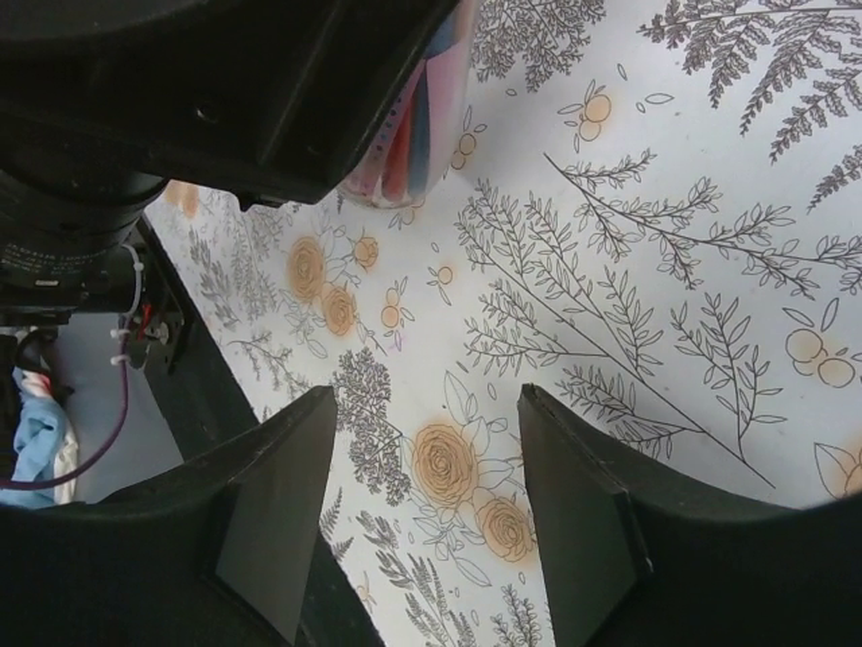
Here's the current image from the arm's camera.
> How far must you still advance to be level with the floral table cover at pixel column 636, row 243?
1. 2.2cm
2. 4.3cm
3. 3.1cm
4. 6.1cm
4.
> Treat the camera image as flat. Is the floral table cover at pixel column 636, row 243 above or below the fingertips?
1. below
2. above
2.
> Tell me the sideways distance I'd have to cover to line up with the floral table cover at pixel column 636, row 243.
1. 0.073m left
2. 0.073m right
2.
